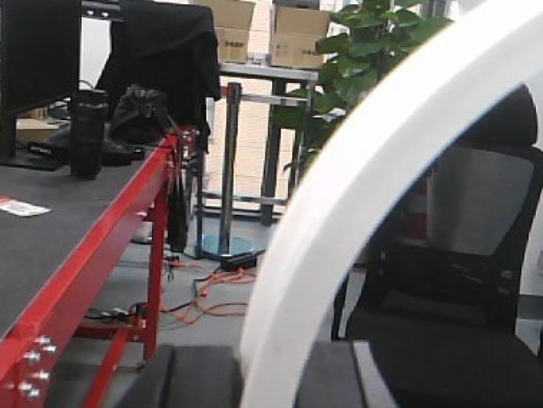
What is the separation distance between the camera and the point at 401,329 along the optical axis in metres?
1.866

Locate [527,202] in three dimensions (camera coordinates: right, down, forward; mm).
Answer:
(700, -4, 1977)

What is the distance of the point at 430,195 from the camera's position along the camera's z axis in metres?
2.057

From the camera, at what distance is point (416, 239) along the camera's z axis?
6.694 ft

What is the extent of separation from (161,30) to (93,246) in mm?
1284

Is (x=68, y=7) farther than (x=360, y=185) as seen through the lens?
Yes

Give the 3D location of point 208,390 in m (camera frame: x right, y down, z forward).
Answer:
(-0.009, 0.025, 0.096)

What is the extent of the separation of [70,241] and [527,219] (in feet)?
4.211

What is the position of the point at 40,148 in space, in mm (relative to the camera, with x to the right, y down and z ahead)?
(-602, -146, 1831)

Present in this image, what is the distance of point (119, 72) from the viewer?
2430 millimetres

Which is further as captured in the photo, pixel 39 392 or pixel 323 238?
pixel 39 392

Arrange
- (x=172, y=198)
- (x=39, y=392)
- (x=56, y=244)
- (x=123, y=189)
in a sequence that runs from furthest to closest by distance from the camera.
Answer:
(x=172, y=198), (x=123, y=189), (x=56, y=244), (x=39, y=392)

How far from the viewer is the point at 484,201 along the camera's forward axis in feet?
6.546

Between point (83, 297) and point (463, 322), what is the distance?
46.55 inches

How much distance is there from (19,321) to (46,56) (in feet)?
3.268

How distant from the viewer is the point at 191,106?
2.522 meters

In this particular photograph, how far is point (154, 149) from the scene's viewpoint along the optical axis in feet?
6.874

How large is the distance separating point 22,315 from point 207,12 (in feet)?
5.274

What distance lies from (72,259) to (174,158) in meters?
1.063

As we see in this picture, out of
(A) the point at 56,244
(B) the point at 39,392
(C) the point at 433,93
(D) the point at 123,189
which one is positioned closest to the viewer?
(C) the point at 433,93

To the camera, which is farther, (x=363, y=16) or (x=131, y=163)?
(x=363, y=16)

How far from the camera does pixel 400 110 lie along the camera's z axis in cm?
8.3

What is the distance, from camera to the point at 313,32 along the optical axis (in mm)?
3308
